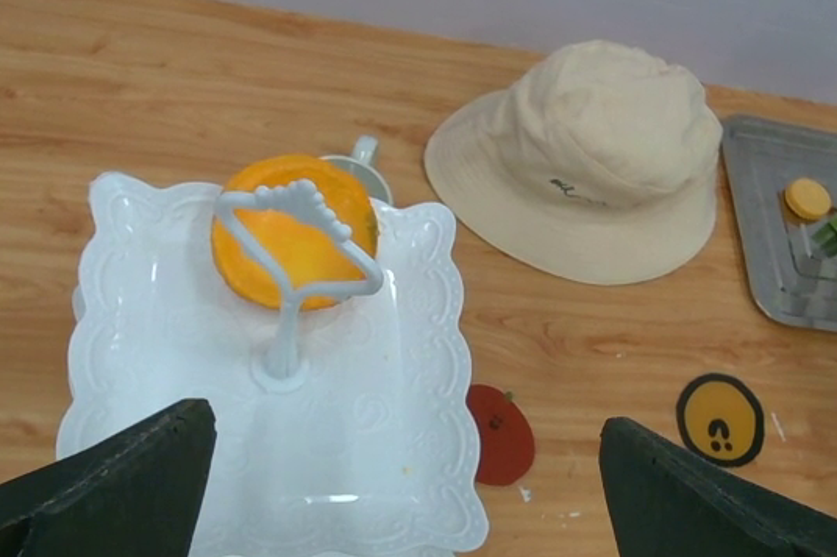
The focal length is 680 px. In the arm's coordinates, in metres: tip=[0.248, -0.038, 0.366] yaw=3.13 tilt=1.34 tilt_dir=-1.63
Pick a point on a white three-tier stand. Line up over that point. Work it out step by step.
White three-tier stand: pixel (188, 350)
Spot straight below the gripper: (353, 517)
Gap right in the image ≈ -0.066 m
Gap up in the image ≈ 0.056 m
Image right, in the arm's axes = (cos(yaw), sin(yaw)) = (cos(3.13), sin(3.13)) = (-1.000, 0.012)
Image up, in the arm's axes = (-sin(yaw), cos(yaw)) = (-0.012, -1.000)
Move = gap right * image right + gap up * image up = -0.066 * (-1.000, 0.012) + 0.056 * (-0.012, -1.000) = (0.065, -0.057) m
Target = tip + move = (0.248, -0.038) + (0.065, -0.057) = (0.313, -0.095) m
Length of the move = sqrt(0.065^2 + (-0.057)^2) = 0.086 m
Lined up already (within 0.02 m)? 0.086 >= 0.02, so no
